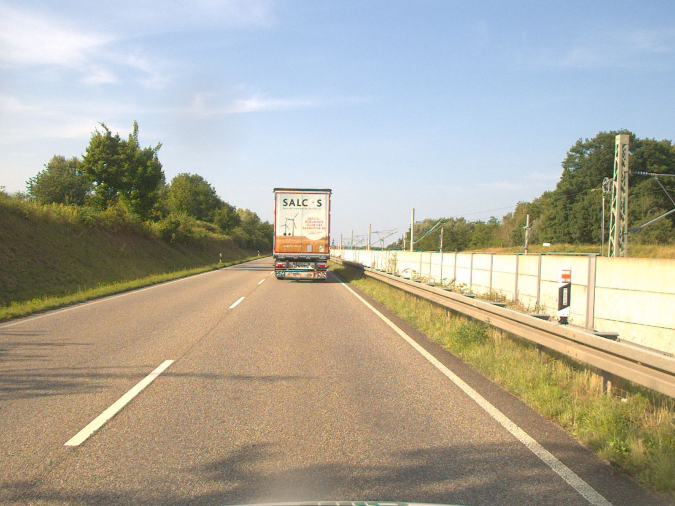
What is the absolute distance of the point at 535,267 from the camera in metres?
34.9

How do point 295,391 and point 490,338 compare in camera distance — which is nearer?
point 295,391

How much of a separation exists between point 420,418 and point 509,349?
3.90 metres

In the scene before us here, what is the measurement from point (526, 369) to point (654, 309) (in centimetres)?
1517

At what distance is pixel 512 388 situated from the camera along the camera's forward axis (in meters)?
7.58

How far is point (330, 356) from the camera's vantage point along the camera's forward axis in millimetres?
9568

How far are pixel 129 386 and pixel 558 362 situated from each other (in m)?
5.31

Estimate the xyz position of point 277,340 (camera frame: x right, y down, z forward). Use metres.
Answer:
(-0.98, 1.36, 11.13)

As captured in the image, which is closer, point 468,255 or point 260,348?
point 260,348

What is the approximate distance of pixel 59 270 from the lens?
25.3 meters

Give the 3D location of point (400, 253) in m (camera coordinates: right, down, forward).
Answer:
(6.57, 0.08, 71.25)

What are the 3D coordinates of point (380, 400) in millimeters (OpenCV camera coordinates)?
(435, 1418, 6875)

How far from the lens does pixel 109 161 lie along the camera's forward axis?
43.0 meters

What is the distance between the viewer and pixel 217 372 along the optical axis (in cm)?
826

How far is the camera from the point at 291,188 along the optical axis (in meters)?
29.7

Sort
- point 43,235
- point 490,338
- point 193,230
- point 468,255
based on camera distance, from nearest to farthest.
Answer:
point 490,338
point 43,235
point 468,255
point 193,230

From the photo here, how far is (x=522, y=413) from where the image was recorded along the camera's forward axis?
6.40 m

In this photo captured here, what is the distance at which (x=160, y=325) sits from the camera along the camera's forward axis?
13016mm

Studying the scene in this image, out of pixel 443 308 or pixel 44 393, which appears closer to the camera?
pixel 44 393

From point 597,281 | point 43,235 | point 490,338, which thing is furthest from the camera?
point 43,235

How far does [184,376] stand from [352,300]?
12233 mm

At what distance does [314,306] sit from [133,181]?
2881 centimetres

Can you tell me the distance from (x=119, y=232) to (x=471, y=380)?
37.7m
